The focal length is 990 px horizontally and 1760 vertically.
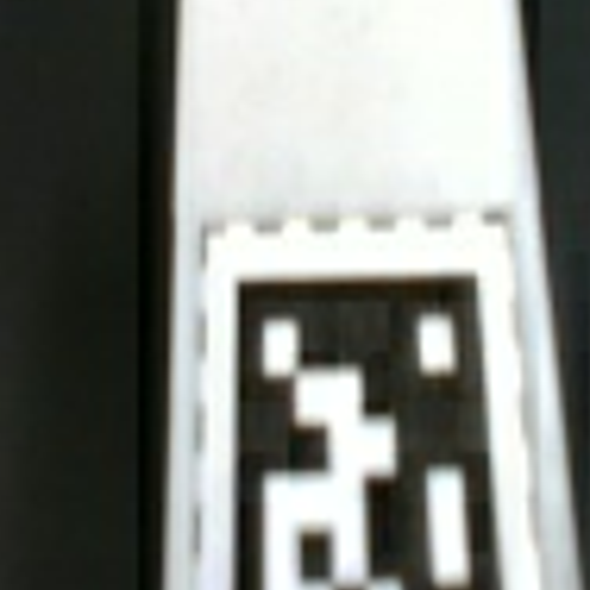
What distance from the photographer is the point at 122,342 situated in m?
0.112

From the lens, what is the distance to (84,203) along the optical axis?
11.7 centimetres

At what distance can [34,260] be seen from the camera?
115 millimetres

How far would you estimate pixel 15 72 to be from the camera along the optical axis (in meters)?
0.123

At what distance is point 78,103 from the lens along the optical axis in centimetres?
12.1

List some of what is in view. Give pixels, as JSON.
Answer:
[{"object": "small white stubby plastic leg", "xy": [354, 116]}]

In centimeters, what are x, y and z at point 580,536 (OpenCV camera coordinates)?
(3.1, 1.5, 10.8)

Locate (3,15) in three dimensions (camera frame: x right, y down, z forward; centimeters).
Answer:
(-3.7, -2.0, 12.5)

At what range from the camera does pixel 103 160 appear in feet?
0.391

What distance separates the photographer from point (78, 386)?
110 mm

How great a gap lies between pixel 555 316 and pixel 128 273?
5.0cm

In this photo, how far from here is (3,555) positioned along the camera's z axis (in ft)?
0.341
